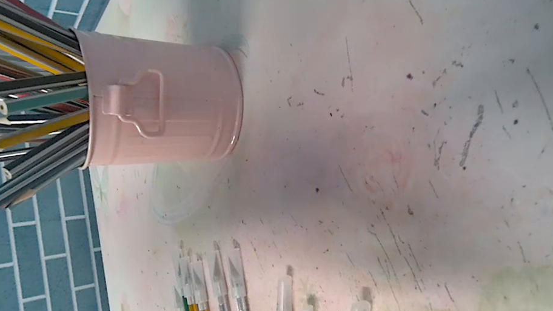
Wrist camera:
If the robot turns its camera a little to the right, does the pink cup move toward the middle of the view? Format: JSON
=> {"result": "no"}
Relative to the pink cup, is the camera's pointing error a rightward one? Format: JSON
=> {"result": "yes"}
